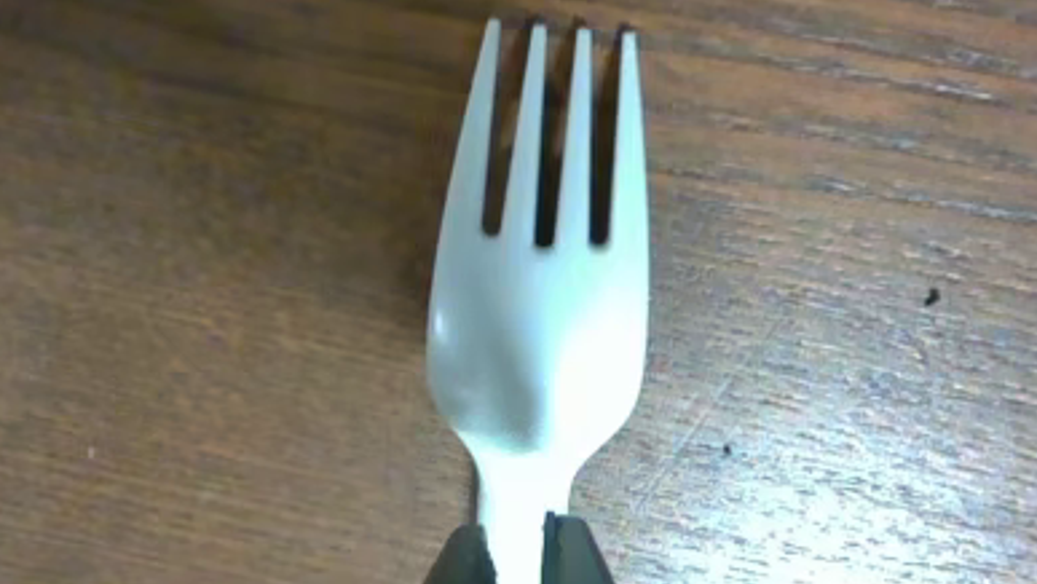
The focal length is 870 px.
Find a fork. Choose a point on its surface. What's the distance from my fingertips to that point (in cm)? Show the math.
Where the fingertips would meet: pixel (491, 570), depth ≈ 9.5 cm
Fork: pixel (539, 306), depth ≈ 10.0 cm
Ahead = object depth − fingertip depth = 10.0 − 9.5 = 0.5 cm
Right of the fingertips ≈ 0.6 cm
Down from the fingertips ≈ -2.9 cm
Straight-line distance = √(ahead² + right² + down²) = √(0.5² + 0.6² + (-2.9)²) = 3.0 cm
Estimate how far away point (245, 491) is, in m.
0.127
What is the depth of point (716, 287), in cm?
10.9
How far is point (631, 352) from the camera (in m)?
0.103
